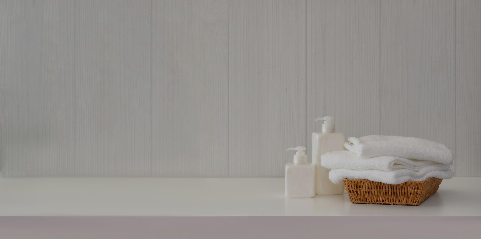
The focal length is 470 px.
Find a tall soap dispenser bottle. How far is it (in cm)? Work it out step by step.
Pixel: (322, 148)
Endpoints: (325, 194), (326, 116)
Apparent size = √((326 - 325)² + (194 - 116)²) = 78 px
Physical size ≈ 21.5 cm
Distance from the camera = focal length × physical size / apparent size = 470 × 21.5 / 78 = 129.6 cm
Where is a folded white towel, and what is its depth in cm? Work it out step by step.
Pixel: (374, 162)
Endpoints: (321, 158), (450, 166)
Apparent size = √((450 - 321)² + (166 - 158)²) = 129 px
Physical size ≈ 32.4 cm
Distance from the camera = focal length × physical size / apparent size = 470 × 32.4 / 129 = 118.0 cm
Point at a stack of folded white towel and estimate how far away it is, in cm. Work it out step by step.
Pixel: (389, 160)
Endpoints: (321, 161), (451, 159)
Apparent size = √((451 - 321)² + (161 - 159)²) = 130 px
Physical size ≈ 32.8 cm
Distance from the camera = focal length × physical size / apparent size = 470 × 32.8 / 130 = 118.6 cm
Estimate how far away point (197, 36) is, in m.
1.566
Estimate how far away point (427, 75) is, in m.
1.552
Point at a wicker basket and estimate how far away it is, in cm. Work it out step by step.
Pixel: (390, 191)
Endpoints: (347, 192), (436, 190)
Apparent size = √((436 - 347)² + (192 - 190)²) = 89 px
Physical size ≈ 22.3 cm
Distance from the camera = focal length × physical size / apparent size = 470 × 22.3 / 89 = 117.8 cm
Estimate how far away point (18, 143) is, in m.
1.586
